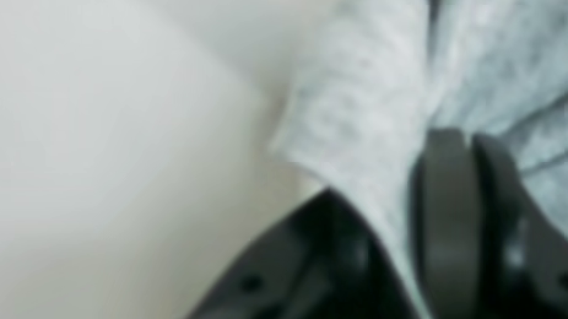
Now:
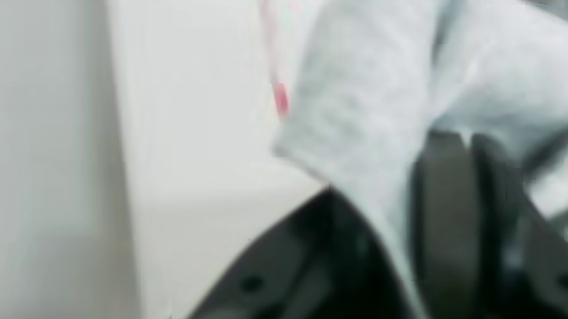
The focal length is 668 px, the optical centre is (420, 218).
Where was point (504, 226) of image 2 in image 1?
on the gripper
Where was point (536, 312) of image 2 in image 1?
on the gripper
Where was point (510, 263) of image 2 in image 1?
on the gripper
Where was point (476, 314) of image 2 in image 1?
on the gripper
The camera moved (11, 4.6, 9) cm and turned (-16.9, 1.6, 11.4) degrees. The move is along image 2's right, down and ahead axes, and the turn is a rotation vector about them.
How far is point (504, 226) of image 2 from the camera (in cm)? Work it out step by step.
Match in image 1: it moves with the camera, so can't triangulate
Depth by eye ~ 9.5 cm
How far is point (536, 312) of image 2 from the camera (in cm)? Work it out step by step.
Match in image 1: it moves with the camera, so can't triangulate
Depth by eye ~ 8.5 cm
